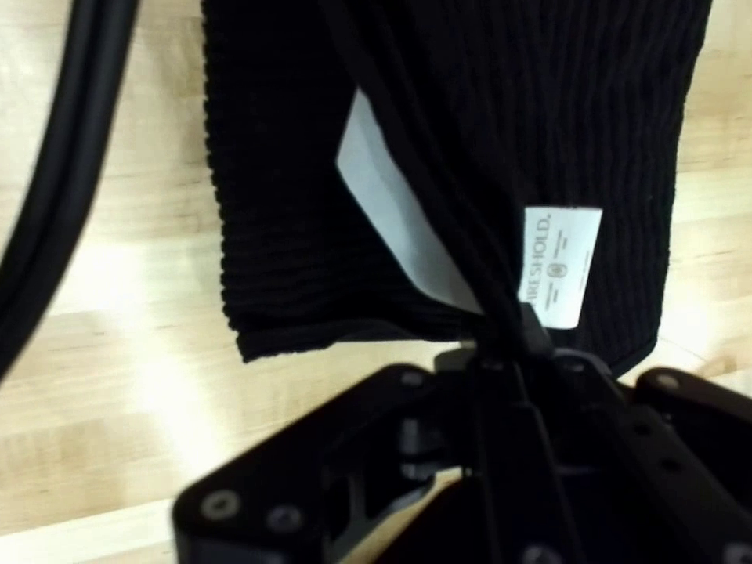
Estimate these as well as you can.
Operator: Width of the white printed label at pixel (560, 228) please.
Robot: 2.0 centimetres
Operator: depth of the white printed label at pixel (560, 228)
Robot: 17.3 centimetres
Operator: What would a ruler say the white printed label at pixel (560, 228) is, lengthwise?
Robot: 3.8 centimetres
